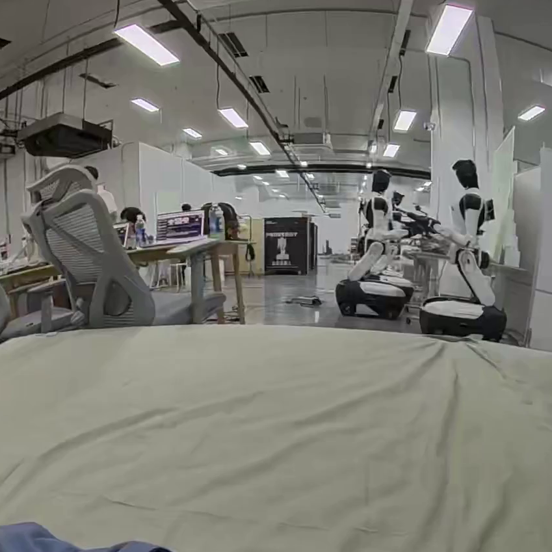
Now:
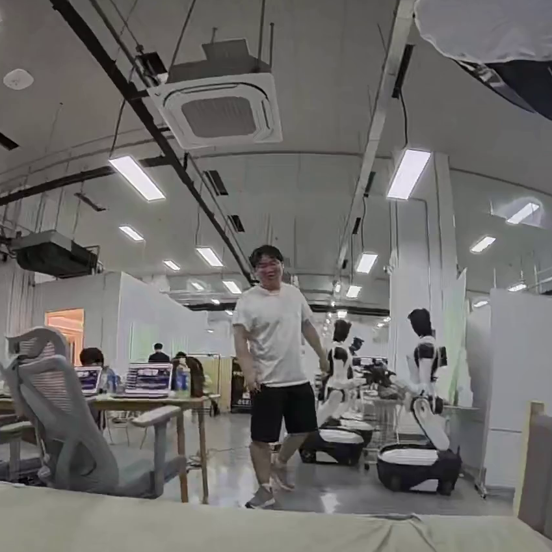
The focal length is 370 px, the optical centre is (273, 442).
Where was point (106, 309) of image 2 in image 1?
[127, 182]
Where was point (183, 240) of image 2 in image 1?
[202, 105]
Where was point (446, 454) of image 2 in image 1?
[492, 309]
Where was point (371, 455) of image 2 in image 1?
[413, 310]
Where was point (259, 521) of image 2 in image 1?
[306, 334]
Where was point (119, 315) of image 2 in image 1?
[141, 185]
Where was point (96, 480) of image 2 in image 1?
[132, 316]
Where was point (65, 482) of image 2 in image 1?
[100, 323]
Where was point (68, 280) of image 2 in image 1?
[83, 159]
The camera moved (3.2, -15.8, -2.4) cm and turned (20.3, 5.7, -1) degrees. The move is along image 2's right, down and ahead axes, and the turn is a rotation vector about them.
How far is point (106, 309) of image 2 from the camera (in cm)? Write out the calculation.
Same point in image 1: (127, 182)
Lens distortion: too large to triangulate
Depth by eye ≈ 651.5 cm
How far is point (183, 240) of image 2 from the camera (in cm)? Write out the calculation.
Same point in image 1: (202, 105)
Lens distortion: too large to triangulate
Depth by eye ≈ 710.6 cm
